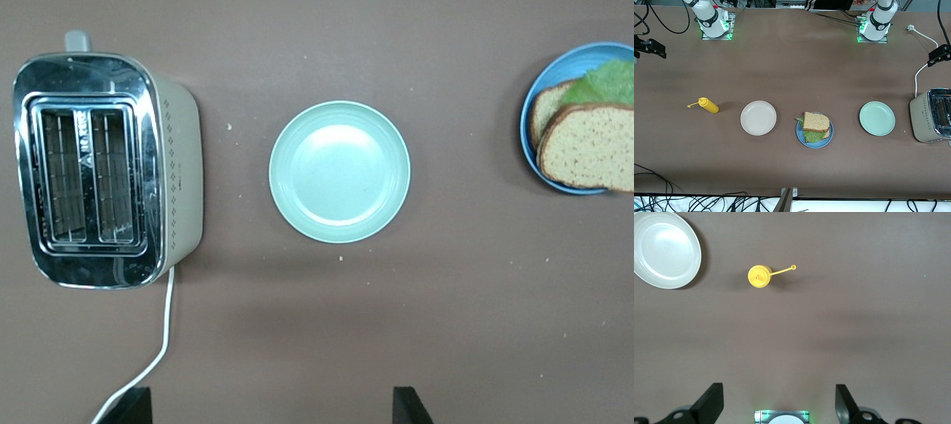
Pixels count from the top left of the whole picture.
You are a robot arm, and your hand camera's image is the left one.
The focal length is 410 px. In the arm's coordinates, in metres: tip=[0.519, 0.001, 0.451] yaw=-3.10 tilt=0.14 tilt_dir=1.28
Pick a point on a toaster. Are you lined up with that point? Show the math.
Toaster: pixel (108, 171)
Going straight down, the gripper lands at: (306, 215)
Offset right in the picture: about -0.212 m
Offset up in the picture: about 0.076 m
Picture right, in the arm's axes = (cos(yaw), sin(yaw)) = (cos(-3.10), sin(-3.10)) = (-0.999, -0.042)
Picture up, in the arm's axes = (-sin(yaw), cos(yaw)) = (0.042, -0.999)
Move = offset right * picture right + offset up * picture up = -0.212 * (-0.999, -0.042) + 0.076 * (0.042, -0.999) = (0.215, -0.067) m
Goal = tip + move = (0.519, 0.001) + (0.215, -0.067) = (0.734, -0.066) m
Length of the move = sqrt(0.215^2 + (-0.067)^2) = 0.225 m
Lined up (within 0.02 m)? 0.225 >= 0.02, so no
